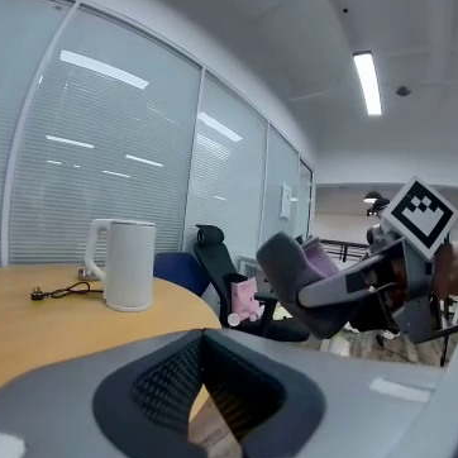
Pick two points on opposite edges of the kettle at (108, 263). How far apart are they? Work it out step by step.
Physical size ≈ 20.2 cm
Endpoints: (83, 262), (153, 267)
Size in the image = √((153 − 83)² + (267 − 262)²) = 70 px
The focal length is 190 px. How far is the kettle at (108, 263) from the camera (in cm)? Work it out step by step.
Distance from the camera = focal length × physical size / size in the image = 190 × 20.2 / 70 = 54.8 cm
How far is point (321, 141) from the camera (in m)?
3.589
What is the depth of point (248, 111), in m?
1.838
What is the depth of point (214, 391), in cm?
9.3
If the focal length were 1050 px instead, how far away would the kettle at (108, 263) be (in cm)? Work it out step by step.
Distance from the camera = focal length × physical size / size in the image = 1050 × 20.2 / 70 = 303.0 cm
